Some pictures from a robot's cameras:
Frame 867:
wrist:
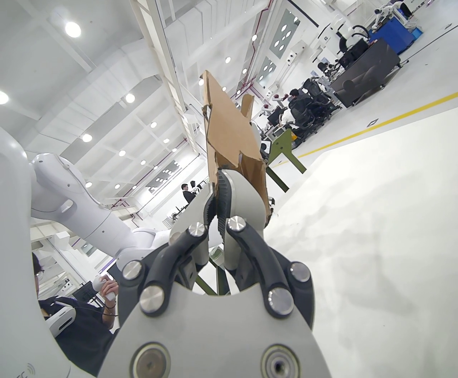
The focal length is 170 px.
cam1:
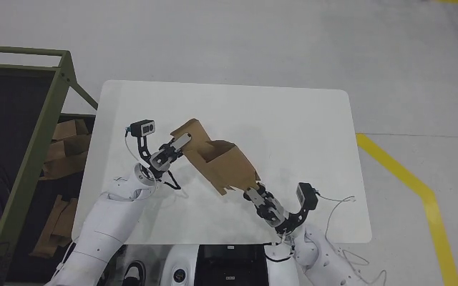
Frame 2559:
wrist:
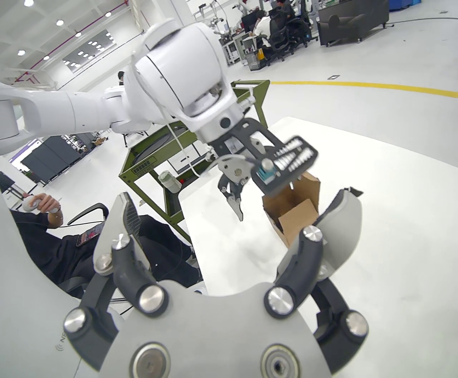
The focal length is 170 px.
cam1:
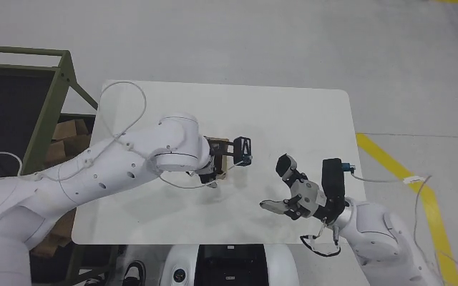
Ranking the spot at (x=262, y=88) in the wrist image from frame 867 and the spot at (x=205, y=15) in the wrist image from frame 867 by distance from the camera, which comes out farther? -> That would be the spot at (x=262, y=88) in the wrist image from frame 867.
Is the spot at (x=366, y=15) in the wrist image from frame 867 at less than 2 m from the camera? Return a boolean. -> false
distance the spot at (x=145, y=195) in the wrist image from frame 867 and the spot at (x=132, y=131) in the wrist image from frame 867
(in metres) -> About 2.43 m apart.
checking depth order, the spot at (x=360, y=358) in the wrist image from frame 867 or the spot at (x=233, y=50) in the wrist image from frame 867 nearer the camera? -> The spot at (x=360, y=358) in the wrist image from frame 867 is nearer.
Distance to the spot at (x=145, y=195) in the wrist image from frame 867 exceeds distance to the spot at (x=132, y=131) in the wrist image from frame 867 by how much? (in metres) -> About 1.32 m.
